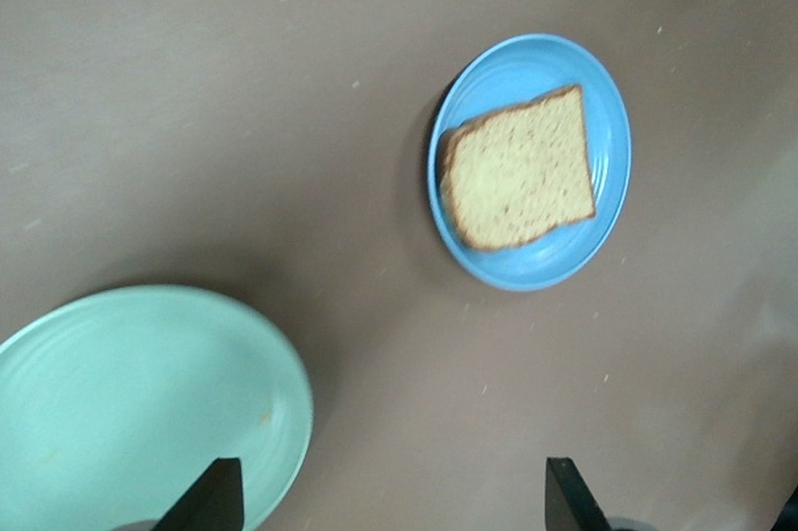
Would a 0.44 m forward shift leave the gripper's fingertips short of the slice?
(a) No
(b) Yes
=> (a) No
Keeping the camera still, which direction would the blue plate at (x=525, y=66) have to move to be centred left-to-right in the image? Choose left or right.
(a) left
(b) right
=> (a) left
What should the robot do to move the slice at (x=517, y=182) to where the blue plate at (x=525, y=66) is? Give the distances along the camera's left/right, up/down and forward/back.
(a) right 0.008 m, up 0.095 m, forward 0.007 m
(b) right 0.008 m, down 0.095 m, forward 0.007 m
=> (a) right 0.008 m, up 0.095 m, forward 0.007 m
